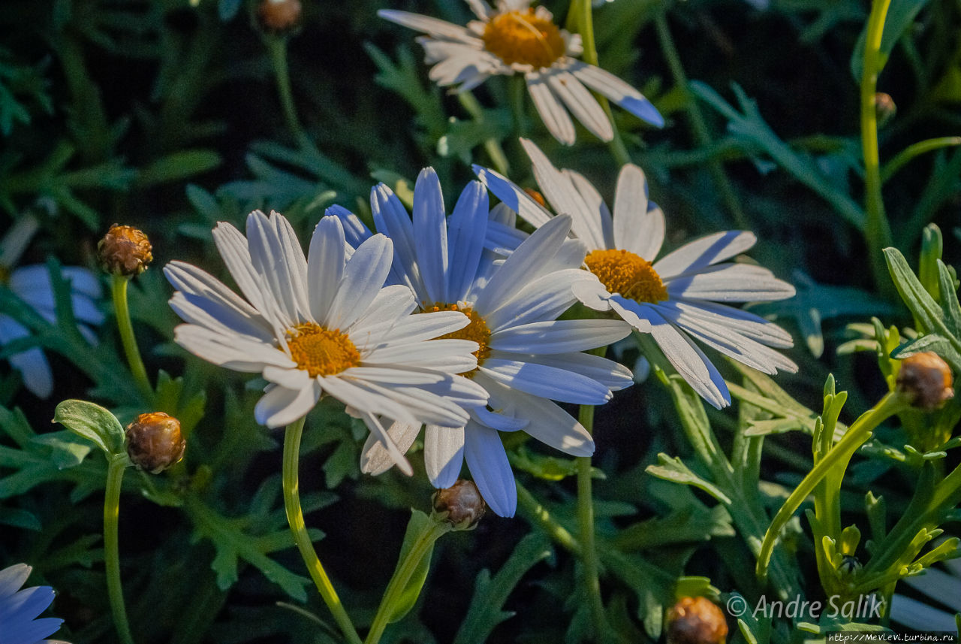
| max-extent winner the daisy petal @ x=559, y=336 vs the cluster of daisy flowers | The cluster of daisy flowers. |
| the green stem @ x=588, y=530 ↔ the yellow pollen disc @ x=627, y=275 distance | 43 millimetres. |
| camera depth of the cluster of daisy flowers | 200 millimetres. |
